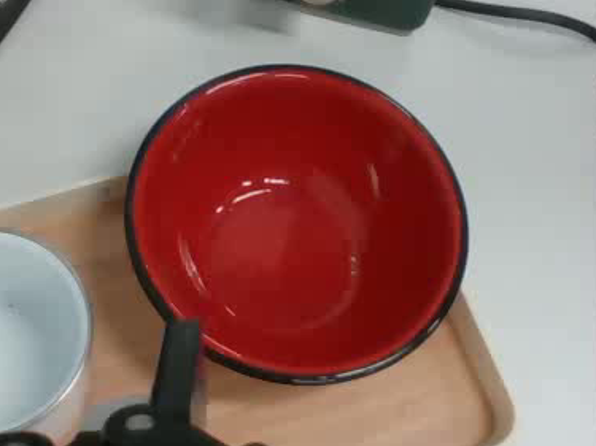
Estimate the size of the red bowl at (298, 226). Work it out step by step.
Actual span ≈ 15.5 cm
Edge pixels: (126, 224), (466, 224)
Span in pixels = 466 - 126 = 340 px
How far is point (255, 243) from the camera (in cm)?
48.5
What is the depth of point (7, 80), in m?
0.520
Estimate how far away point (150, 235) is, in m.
0.437
